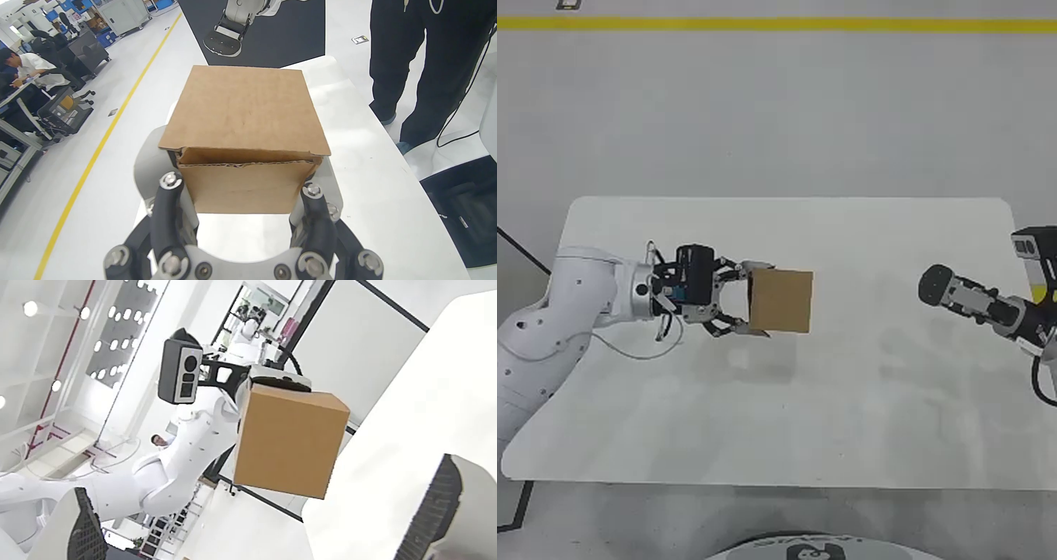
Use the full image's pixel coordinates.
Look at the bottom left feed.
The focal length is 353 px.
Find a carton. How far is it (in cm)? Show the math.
Location: (288, 440)
Opposite edges: (239, 431), (339, 449)
Apparent span = sqrt((339 - 239)^2 + (449 - 431)^2) = 102 px
Actual span: about 8.7 cm
Depth = focal length * actual span / apparent span = 353 * 8.7 / 102 = 30.1 cm
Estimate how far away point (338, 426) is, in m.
0.29
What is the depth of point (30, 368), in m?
4.85
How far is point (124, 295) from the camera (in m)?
5.37
